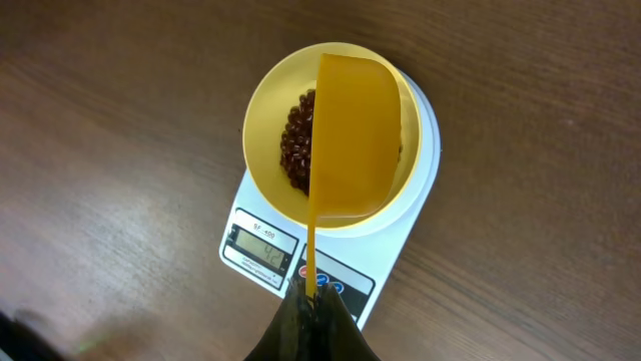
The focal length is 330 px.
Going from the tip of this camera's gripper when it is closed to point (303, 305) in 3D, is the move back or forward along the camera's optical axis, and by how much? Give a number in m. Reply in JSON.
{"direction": "back", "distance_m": 0.018}

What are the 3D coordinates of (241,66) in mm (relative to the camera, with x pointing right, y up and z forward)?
(-76, 113, 324)

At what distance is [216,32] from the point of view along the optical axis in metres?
0.332

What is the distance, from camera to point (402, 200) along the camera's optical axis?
242 millimetres

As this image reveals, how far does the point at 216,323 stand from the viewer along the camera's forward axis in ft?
1.114

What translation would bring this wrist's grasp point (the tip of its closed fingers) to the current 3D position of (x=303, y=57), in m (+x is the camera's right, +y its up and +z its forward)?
(-0.009, 0.116, 0.122)

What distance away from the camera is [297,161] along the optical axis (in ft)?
0.806

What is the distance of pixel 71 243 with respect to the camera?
0.403 meters

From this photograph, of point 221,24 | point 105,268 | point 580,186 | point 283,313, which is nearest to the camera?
point 283,313

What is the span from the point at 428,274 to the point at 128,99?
0.366 m

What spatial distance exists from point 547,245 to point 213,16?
0.367m

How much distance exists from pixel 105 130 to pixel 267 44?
8.87 inches

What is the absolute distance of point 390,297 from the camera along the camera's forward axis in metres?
0.283

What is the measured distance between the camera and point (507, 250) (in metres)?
0.254

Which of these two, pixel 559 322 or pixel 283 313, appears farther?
pixel 559 322

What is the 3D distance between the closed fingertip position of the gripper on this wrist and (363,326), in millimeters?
222

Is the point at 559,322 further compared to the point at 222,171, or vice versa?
the point at 222,171

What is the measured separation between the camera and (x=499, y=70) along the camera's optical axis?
0.254m

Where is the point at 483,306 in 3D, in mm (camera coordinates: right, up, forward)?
(134, -102, 260)

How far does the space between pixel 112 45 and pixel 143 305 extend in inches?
11.93

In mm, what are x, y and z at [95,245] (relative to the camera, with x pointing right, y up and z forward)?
(-269, -79, 390)

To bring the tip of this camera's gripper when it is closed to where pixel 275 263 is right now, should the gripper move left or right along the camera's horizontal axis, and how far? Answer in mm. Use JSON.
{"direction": "left", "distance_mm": 38}

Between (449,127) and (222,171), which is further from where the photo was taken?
(222,171)

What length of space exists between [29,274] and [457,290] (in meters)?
0.525

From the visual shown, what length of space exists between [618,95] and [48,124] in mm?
587

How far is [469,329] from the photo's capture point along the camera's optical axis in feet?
0.865

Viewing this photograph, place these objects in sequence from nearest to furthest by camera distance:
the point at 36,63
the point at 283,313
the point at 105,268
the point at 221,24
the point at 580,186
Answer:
1. the point at 283,313
2. the point at 580,186
3. the point at 221,24
4. the point at 105,268
5. the point at 36,63
